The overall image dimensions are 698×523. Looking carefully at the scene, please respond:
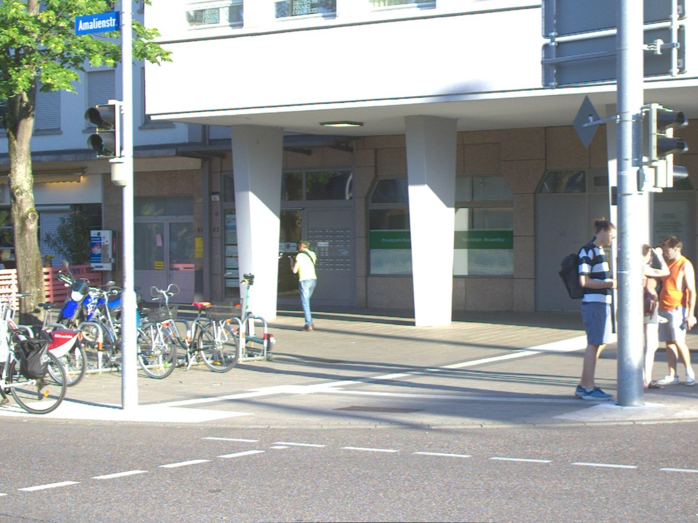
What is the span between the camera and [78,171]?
39.3 m

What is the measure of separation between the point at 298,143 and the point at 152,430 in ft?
68.1

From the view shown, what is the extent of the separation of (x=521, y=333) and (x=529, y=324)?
5.96ft

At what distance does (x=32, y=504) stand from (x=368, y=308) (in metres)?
24.5

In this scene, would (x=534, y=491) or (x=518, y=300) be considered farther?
(x=518, y=300)

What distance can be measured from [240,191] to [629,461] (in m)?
26.1

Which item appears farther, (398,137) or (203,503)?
(398,137)

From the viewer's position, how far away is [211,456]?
1190 cm

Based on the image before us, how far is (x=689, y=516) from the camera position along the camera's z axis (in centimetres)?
891

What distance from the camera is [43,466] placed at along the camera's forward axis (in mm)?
11303

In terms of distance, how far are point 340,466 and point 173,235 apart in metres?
27.6

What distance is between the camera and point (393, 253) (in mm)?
34241

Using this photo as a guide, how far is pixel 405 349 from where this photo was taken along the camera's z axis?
24.3 metres

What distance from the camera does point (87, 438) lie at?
13142 mm

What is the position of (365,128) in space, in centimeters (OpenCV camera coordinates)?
(36, -283, 3193)

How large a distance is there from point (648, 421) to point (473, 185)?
19.6 metres

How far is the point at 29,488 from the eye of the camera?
1013cm

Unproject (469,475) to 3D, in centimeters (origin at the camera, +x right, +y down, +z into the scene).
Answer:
(87, 153, 1075)

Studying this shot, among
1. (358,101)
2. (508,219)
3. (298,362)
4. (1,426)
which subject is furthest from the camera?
(508,219)

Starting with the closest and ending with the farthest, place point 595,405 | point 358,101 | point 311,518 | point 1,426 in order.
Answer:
point 311,518
point 1,426
point 595,405
point 358,101

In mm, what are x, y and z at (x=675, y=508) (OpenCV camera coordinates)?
(1988, 1497, 9089)

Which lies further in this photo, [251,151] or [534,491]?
[251,151]

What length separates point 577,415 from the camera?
14968 millimetres
